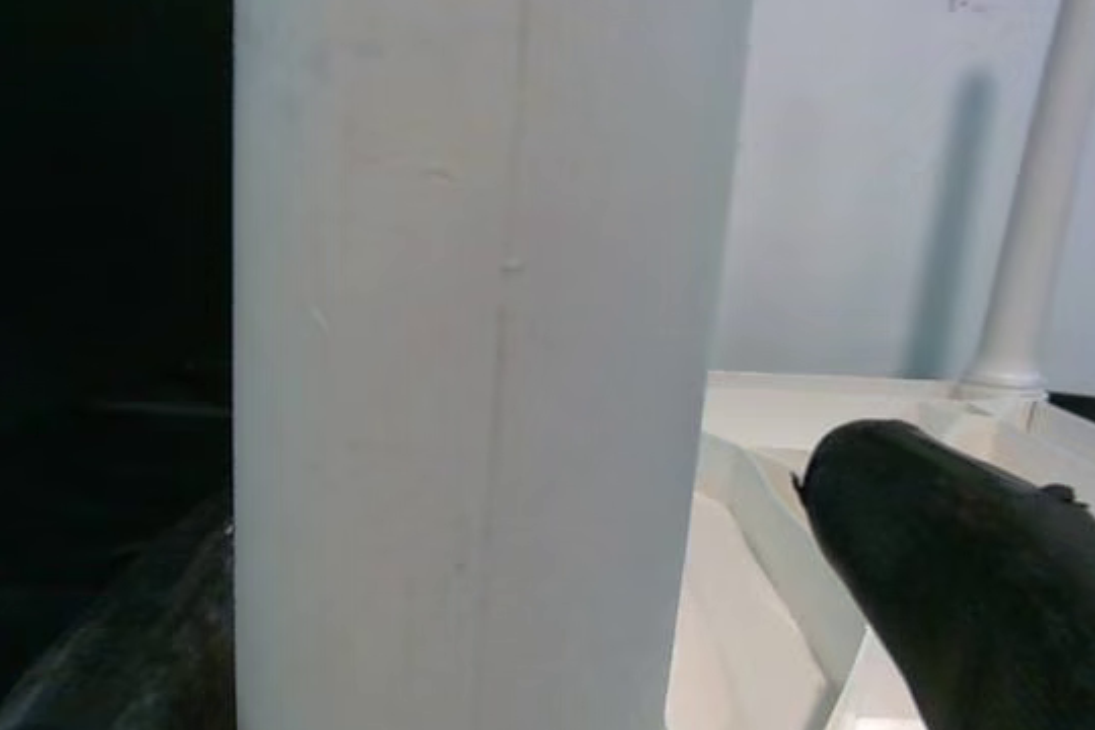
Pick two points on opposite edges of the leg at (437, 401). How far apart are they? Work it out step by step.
Real size ≈ 3.6 cm
Endpoints: (234, 401), (700, 401)
Apparent size = 700 - 234 = 466 px
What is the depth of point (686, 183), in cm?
5.8
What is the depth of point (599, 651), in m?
0.062
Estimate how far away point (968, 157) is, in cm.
57.0
